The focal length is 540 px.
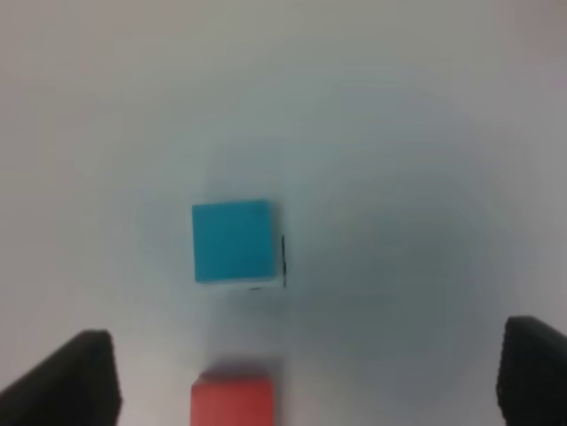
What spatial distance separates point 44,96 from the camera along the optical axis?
0.32 metres

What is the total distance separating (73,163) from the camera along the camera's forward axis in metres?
0.31

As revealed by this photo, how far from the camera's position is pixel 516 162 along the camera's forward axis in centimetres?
33.1

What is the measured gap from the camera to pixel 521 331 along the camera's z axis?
10.9 centimetres

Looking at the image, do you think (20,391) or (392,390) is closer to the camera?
(20,391)

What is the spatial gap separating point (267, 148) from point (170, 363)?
0.13 metres

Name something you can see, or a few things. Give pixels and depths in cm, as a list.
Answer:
- loose red cube (232, 400): 25.7 cm
- loose sky-blue cube (232, 240): 27.1 cm

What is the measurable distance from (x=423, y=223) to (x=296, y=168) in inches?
3.22

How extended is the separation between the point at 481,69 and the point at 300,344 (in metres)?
0.20

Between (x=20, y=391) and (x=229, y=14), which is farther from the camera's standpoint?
(x=229, y=14)

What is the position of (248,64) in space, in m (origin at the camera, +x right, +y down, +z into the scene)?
(-0.023, -0.091, 0.332)

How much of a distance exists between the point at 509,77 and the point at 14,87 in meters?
0.30

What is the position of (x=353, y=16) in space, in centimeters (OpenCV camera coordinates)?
(4.3, -12.5, 34.4)

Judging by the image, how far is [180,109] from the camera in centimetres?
32.2

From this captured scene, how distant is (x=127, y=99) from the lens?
321 mm

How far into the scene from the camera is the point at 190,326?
0.974 ft

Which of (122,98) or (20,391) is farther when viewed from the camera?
(122,98)

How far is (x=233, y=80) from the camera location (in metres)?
0.33
